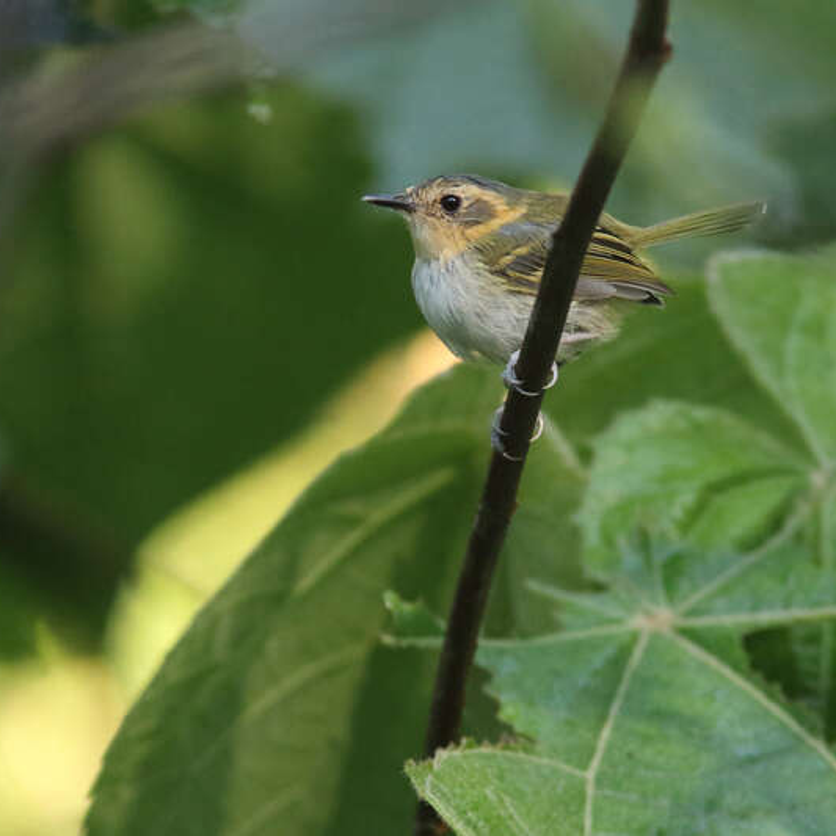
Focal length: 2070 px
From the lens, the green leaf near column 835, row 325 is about 52.0 cm away.
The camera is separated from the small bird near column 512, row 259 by 44.7 cm.
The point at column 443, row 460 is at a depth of 49.8 cm.
